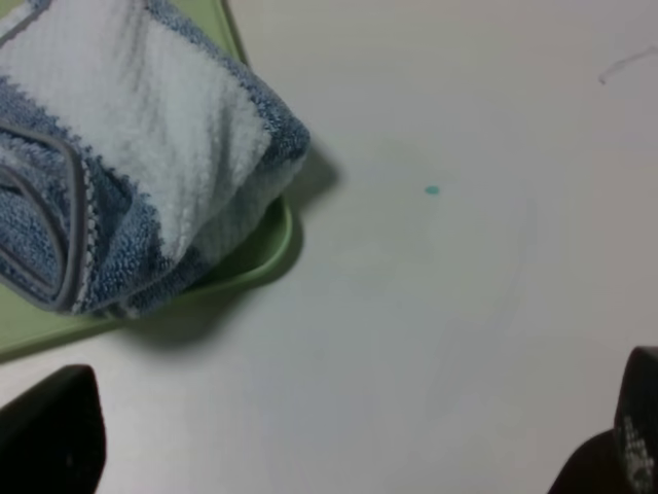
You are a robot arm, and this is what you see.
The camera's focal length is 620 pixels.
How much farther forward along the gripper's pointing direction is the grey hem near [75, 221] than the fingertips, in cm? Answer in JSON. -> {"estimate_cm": 15.8}
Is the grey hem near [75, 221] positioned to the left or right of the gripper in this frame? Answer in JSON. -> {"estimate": "left"}
